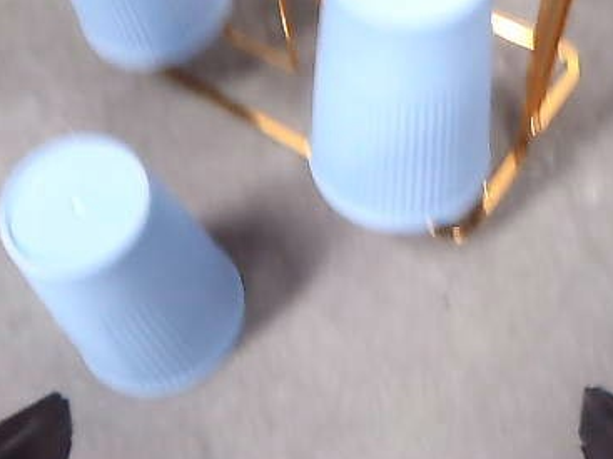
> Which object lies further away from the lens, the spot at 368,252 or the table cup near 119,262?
spot at 368,252
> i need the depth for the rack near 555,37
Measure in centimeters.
30.7
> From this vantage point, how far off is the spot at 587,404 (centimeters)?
11.9
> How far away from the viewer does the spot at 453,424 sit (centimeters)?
33.0
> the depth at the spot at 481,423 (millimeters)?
329
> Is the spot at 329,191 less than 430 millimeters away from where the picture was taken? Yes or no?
yes
